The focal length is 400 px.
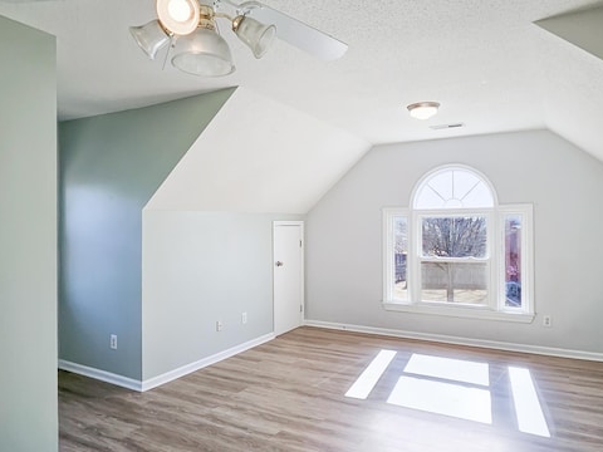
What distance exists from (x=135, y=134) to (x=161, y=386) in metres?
2.27

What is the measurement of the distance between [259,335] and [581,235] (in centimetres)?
382

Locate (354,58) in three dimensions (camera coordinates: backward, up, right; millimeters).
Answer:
(-2472, 1040, 334)

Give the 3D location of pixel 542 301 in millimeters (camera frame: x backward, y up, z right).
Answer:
(-4368, -848, 2689)

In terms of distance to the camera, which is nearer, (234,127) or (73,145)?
(234,127)

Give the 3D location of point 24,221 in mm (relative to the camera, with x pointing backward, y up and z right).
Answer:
(-2128, 23, -1424)

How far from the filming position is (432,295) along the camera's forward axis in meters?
5.04

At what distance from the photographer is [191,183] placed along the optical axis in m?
3.72

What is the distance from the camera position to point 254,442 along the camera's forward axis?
2693 mm

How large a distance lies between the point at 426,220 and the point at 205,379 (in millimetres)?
3196

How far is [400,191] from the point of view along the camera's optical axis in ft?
16.9

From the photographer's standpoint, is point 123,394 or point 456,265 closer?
point 123,394

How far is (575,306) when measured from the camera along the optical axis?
4.20m

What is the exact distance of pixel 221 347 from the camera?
4.41 meters

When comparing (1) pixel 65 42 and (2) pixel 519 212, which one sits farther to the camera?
(2) pixel 519 212

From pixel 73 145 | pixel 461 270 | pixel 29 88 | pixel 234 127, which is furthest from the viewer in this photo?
pixel 461 270

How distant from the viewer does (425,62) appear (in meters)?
2.52

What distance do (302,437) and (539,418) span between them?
176 cm

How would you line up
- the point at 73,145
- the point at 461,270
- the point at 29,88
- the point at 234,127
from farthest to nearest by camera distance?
the point at 461,270 > the point at 73,145 > the point at 234,127 > the point at 29,88

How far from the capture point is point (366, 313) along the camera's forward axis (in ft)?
17.7

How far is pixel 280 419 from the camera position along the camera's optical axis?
2995mm

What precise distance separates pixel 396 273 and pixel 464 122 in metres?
2.15

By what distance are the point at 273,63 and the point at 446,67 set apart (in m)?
1.13
